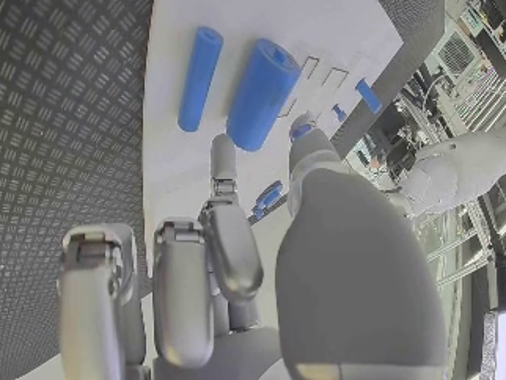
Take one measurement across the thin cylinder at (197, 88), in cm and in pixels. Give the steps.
Physical size ≈ 4.8 cm
Opposite edges: (188, 130), (210, 29)
Size in pixels = √((210 - 188)² + (130 - 29)²) = 103 px
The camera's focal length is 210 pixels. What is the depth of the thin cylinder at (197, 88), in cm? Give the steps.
Distance = focal length · physical size / size in pixels = 210 · 4.8 / 103 = 9.8 cm
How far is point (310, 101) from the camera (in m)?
0.20
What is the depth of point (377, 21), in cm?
18.3
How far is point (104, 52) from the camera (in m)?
0.07
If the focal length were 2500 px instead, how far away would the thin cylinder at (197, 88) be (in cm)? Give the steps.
Distance = focal length · physical size / size in pixels = 2500 · 4.8 / 103 = 116.5 cm
